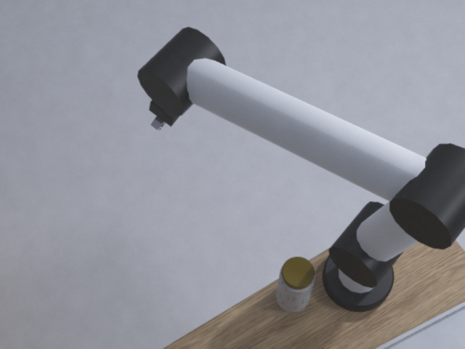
[request] Between the jar seen at 295,284 and the surface at 22,224, how far is it?
A) 1.30 meters B) 2.02 meters
[reply] A
[request] how far away is the surface at 304,251 from the surface at 162,270
A) 0.21 meters B) 0.44 meters
[reply] B
[request] Tell me if the surface at 140,102 is beyond 1 meter from the camera.
A) No B) Yes
[reply] B
[request] whether the surface at 288,102 is farther from the viewer than the surface at 339,300
A) Yes B) No
[reply] B
[request] Let me know whether the surface at 223,152 is farther from the camera than 4.9 meters.
A) Yes B) No
[reply] B
[request] Depth reading at the jar seen at 295,284?
A) 2.80 meters B) 5.02 meters C) 1.56 meters D) 9.00 meters
[reply] C
[request] Give me the range from the camera to the surface at 162,270.
A) 2.55 meters B) 4.18 meters
[reply] A
[request] Report the point-to-point distance between the surface at 223,152 and the surface at 288,102.
A) 2.10 meters B) 1.37 meters
[reply] B
